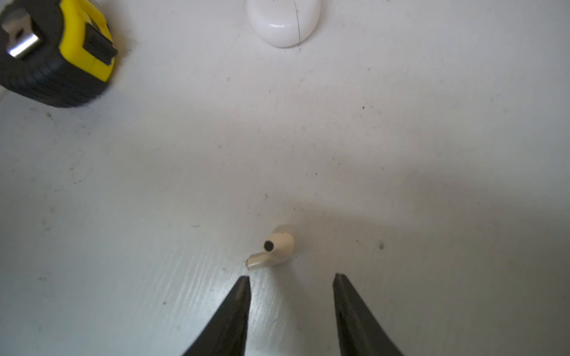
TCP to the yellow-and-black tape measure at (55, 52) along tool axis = 8.3 centimeters
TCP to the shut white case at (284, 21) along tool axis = 9.1 centimeters
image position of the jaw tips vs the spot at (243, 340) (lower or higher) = Higher
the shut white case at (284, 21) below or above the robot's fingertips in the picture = Above
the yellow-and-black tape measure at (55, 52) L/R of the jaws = Left
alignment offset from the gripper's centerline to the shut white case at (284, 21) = 0.3 centimeters left; 11.1 centimeters up
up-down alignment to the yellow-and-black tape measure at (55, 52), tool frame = 9.4 centimeters up
